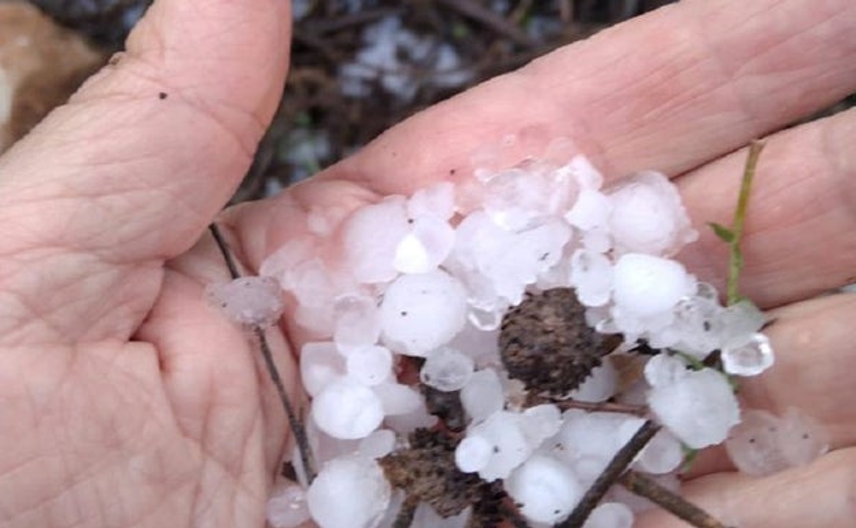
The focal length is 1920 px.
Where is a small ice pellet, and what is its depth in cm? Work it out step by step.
Position in the image: (696, 408)
Edges: (648, 398), (738, 414)
Size in the image = √((738 - 648)² + (414 - 398)²) = 91 px
Physical size ≈ 1.2 cm
Depth = focal length × physical size / size in the image = 1920 × 1.2 / 91 = 25.3 cm
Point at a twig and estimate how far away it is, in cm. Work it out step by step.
Position in the image: (272, 366)
Edges: (214, 224), (313, 476)
Size in the image = √((313 - 214)² + (476 - 224)²) = 271 px
Physical size ≈ 3.7 cm
Depth = focal length × physical size / size in the image = 1920 × 3.7 / 271 = 26.2 cm
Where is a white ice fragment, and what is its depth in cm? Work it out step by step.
Position in the image: (775, 442)
Edges: (726, 446), (827, 436)
Size in the image = √((827 - 726)² + (446 - 436)²) = 101 px
Physical size ≈ 1.4 cm
Depth = focal length × physical size / size in the image = 1920 × 1.4 / 101 = 26.6 cm
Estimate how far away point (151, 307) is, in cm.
26.6
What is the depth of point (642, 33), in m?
0.278
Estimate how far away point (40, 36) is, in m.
0.358
